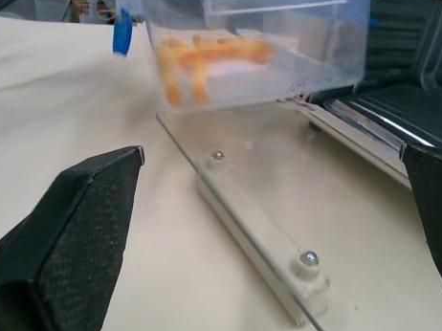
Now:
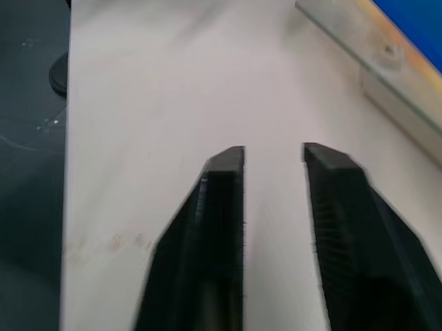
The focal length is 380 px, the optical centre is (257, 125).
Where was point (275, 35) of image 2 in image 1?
[154, 144]
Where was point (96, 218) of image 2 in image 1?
out of view
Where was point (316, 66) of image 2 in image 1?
[180, 172]
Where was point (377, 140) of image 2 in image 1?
[211, 234]
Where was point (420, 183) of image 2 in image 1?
[234, 270]
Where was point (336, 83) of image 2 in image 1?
[192, 188]
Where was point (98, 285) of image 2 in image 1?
out of view
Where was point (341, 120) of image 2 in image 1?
[186, 216]
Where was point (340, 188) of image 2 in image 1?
on the gripper
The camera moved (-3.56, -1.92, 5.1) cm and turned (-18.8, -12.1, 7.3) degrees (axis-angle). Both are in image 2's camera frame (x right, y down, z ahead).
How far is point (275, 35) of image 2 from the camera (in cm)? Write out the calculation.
Match in image 1: (154, 144)
Lens distortion: small
Without the rotation = (154, 144) rotated by (18.8, 12.1, -7.3) degrees = (230, 26)
Disparity in x = 230 - 275 = -45 px
Pixels from centre = 230 - 257 = -27 px
Depth = (focal length * move right - pixels from centre * move ahead) / disparity = (380 * (-3.56) - (-27) * 5.1) / (-45) = (-1352.8 - (-137.7)) / (-45) = -1215.1 / (-45) = 27.0 cm
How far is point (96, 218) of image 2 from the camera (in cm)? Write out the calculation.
Match in image 1: out of view, so can't triangulate
Estimated depth: about 17.3 cm
